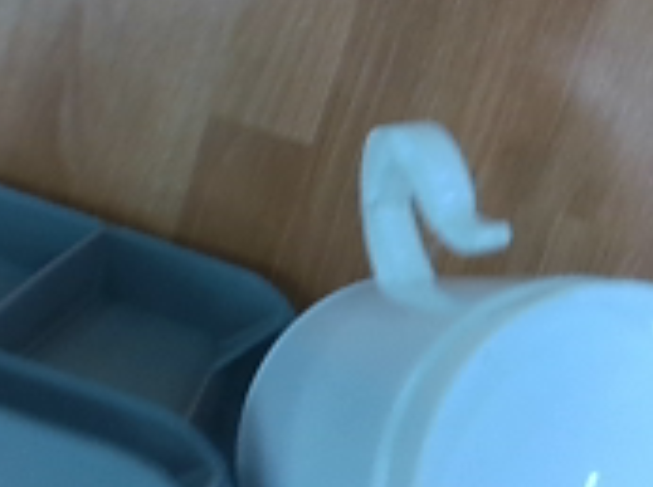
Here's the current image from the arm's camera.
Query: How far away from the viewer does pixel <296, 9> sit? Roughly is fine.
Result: 0.28 metres
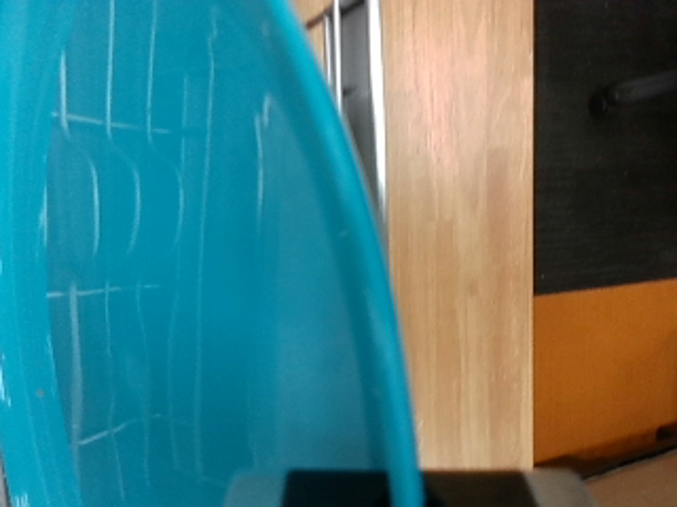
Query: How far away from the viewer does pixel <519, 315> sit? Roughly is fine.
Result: 0.47 metres
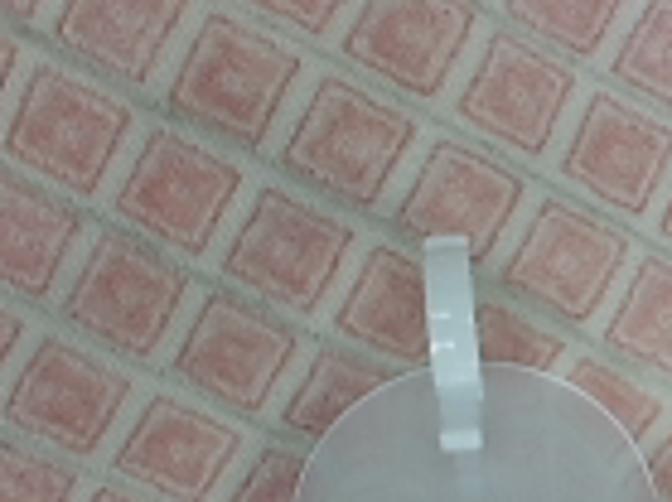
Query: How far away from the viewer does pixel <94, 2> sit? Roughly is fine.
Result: 0.27 metres
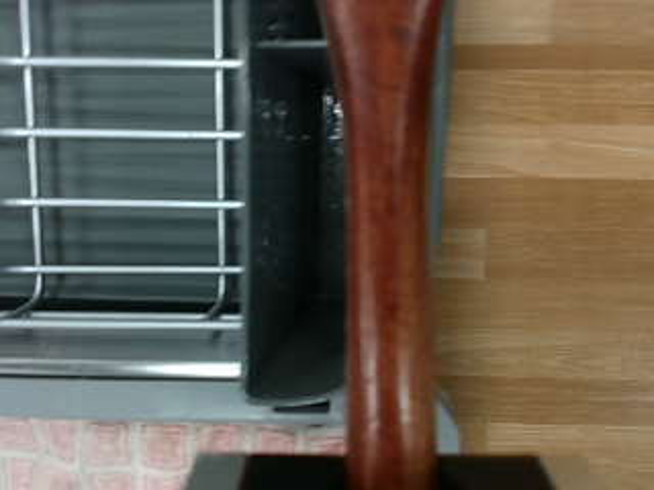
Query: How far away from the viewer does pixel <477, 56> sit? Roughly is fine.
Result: 0.31 metres
